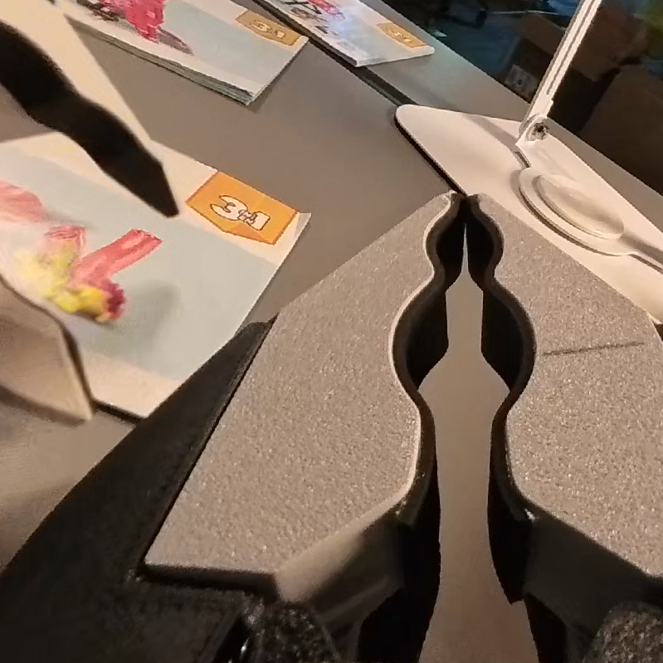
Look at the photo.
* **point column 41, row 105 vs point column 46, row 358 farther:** point column 41, row 105
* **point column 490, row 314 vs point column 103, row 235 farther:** point column 103, row 235
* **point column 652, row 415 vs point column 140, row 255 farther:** point column 140, row 255
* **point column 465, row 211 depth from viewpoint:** 12.7 cm
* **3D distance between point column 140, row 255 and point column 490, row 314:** 16.0 cm
